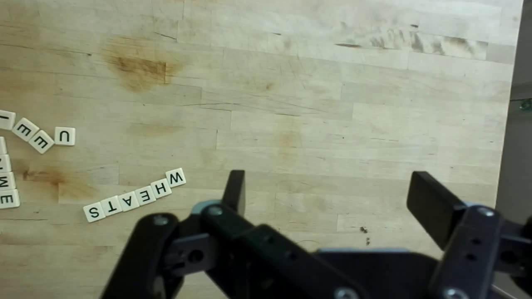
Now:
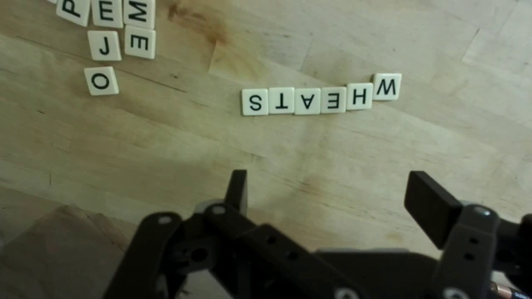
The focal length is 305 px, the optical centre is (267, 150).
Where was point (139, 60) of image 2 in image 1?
[10, 209]
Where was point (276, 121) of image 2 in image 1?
[113, 219]
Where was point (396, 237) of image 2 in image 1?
hidden
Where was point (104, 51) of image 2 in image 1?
out of view
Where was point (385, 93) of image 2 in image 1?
[176, 181]
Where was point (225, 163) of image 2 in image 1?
[87, 258]
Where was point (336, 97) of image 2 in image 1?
[145, 193]
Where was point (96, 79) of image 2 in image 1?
out of view
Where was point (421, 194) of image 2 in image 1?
on the gripper
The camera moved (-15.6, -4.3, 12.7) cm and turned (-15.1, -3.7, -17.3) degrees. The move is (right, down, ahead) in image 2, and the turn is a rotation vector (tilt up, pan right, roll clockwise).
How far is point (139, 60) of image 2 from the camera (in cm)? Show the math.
Same point in image 1: (10, 209)
Lens distortion: small
Without the rotation = (10, 209) rotated by (15.1, 3.7, 17.3) degrees = (44, 55)
Parallax in x = 44 - 139 = -95 px
Pixels from centre = 44 - 267 = -223 px
Depth = (focal length × move right - pixels from centre × move ahead) / parallax = (305 × (-15.6) - (-223) × 12.7) / (-95) = (-4758 - (-2832.1)) / (-95) = -1925.9 / (-95) = 20.3 cm
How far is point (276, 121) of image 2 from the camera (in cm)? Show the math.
Same point in image 1: (113, 219)
Lens distortion: small
Without the rotation = (113, 219) rotated by (15.1, 3.7, 17.3) degrees = (136, 94)
Parallax in x = 136 - 276 = -140 px
Pixels from centre = 136 - 267 = -131 px
Depth = (focal length × move right - pixels from centre × move ahead) / parallax = (305 × (-15.6) - (-131) × 12.7) / (-140) = (-4758 - (-1663.7)) / (-140) = -3094.3 / (-140) = 22.1 cm
